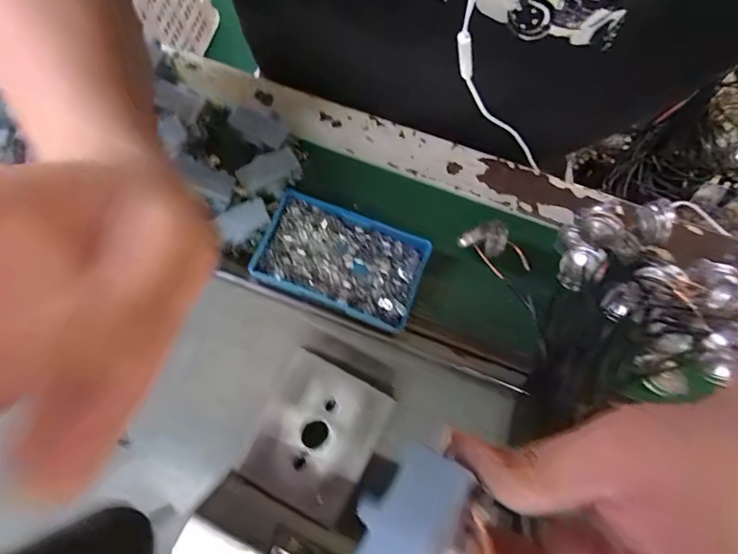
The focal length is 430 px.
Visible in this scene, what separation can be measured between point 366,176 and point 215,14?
1.004m

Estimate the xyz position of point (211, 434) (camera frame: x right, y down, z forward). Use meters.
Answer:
(-0.104, 0.102, 0.282)

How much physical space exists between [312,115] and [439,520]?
1.004ft

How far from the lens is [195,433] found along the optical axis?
0.280m

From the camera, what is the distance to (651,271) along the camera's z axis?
0.294m

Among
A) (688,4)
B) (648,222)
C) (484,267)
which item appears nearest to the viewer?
(688,4)

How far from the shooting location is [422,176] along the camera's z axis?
340mm

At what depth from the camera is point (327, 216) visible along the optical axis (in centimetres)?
32.5

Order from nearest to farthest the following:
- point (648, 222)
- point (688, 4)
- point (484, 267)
point (688, 4) < point (648, 222) < point (484, 267)

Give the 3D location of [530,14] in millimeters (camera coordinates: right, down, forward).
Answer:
(86, -141, 232)

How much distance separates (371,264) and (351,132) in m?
0.110

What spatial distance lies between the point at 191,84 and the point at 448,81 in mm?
206

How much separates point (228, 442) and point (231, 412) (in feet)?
0.060

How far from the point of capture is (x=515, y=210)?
0.339m

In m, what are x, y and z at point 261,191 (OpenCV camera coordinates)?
(-0.081, -0.064, 0.316)

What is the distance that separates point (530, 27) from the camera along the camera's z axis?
24.1 cm

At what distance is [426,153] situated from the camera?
342mm

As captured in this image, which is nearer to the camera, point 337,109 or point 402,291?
point 402,291

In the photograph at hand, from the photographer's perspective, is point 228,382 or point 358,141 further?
point 358,141

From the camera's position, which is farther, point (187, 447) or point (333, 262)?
point (333, 262)

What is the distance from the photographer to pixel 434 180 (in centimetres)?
34.1

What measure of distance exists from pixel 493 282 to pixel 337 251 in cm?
11.7

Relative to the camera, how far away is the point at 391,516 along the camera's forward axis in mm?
131
